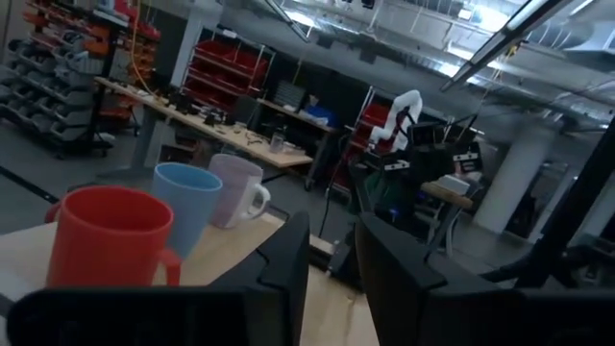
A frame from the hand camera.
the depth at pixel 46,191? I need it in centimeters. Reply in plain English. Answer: The distance between the lens and pixel 46,191 is 228.1 cm.
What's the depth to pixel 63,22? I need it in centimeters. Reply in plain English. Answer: The estimated depth of pixel 63,22 from the camera is 293.3 cm.
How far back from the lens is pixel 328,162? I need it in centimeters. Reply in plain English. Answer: Pixel 328,162 is at a depth of 482.7 cm.
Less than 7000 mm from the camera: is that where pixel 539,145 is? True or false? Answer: true
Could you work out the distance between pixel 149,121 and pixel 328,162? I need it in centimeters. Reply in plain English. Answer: Between pixel 149,121 and pixel 328,162, the distance is 258.5 cm.
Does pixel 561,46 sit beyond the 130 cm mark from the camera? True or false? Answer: true
